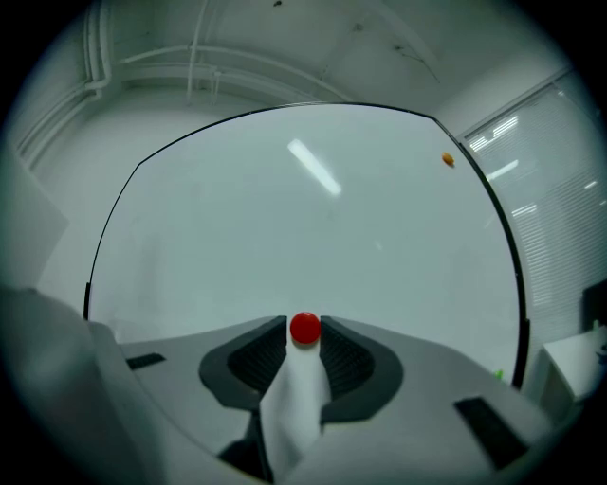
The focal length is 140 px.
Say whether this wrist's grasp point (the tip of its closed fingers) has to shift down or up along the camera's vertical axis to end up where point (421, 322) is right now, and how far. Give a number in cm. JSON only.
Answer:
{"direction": "down", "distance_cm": 2.9}

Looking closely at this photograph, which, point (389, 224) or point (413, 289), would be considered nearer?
point (413, 289)

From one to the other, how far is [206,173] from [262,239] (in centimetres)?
20.0

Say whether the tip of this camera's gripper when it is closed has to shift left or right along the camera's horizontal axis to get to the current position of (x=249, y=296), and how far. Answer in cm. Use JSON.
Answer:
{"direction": "left", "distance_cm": 5.0}

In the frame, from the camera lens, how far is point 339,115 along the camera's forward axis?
26.3 cm

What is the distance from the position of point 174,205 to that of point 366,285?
33.4 centimetres

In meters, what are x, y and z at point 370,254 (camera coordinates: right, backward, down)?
(0.070, -0.143, 0.012)

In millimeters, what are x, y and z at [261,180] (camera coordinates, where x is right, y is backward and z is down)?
(-64, -199, -94)

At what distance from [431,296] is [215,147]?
46.4cm

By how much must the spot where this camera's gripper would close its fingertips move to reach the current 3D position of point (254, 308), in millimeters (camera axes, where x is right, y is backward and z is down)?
(-44, -28, 14)

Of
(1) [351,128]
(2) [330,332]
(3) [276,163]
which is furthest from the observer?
(1) [351,128]

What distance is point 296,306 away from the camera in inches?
5.21

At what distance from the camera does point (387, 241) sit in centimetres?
14.6

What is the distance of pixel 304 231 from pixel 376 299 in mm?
104

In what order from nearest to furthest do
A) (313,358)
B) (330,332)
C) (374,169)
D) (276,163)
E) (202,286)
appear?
(330,332)
(313,358)
(202,286)
(374,169)
(276,163)

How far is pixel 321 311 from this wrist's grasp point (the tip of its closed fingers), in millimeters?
35

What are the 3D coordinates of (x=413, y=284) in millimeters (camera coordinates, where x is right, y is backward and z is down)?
(116, -126, 44)

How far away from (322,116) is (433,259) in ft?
1.172

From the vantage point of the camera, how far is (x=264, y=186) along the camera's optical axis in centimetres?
19.3

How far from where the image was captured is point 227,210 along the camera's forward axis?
185 mm

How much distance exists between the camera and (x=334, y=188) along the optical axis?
0.588ft

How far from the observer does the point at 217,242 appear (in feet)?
0.550

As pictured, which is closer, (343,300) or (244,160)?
(343,300)

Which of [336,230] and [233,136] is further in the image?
[233,136]

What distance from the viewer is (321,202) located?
0.173m

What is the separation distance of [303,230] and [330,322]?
100 mm

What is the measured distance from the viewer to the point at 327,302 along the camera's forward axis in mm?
131
